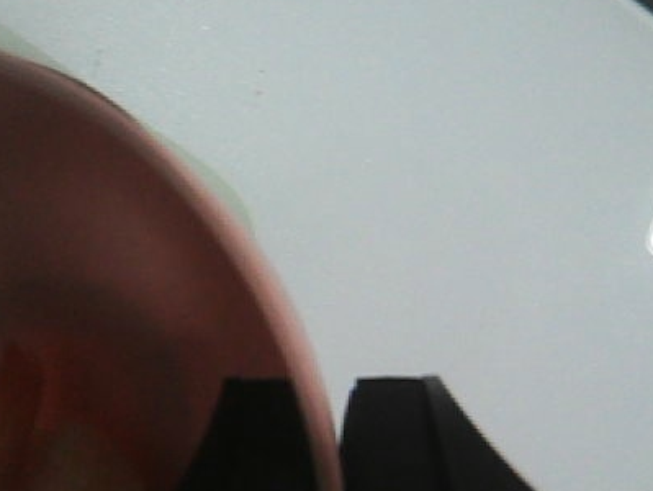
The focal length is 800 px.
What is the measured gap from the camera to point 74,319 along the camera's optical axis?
153 millimetres

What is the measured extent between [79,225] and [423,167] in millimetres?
347

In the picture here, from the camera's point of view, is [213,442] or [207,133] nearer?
[213,442]

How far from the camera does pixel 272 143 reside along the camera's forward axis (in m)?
0.440

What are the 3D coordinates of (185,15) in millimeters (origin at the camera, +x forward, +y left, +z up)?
(448, 79, 129)

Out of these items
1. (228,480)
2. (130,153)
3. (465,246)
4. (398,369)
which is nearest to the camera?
(228,480)

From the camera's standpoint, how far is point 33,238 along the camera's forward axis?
5.72 inches

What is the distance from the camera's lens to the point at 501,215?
0.482 m

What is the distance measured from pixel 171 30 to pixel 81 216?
0.321 m

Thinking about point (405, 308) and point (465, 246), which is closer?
point (405, 308)

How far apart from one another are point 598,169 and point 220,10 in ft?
0.857

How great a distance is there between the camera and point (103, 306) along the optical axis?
151 mm

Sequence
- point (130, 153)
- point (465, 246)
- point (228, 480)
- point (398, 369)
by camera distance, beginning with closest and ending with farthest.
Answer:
point (228, 480)
point (130, 153)
point (398, 369)
point (465, 246)

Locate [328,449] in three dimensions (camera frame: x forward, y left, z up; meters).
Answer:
(0.089, 0.000, -0.022)

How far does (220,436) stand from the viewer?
0.092m

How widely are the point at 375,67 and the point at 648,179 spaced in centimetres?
20.3

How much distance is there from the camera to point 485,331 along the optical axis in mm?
448

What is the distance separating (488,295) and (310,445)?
380mm

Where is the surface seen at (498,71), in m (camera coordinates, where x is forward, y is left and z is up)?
(0.525, -0.112, 0.114)

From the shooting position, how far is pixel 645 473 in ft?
1.491

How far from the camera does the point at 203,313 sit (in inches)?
5.73

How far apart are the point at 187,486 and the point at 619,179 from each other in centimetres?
49.7

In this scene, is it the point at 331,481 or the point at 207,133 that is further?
the point at 207,133
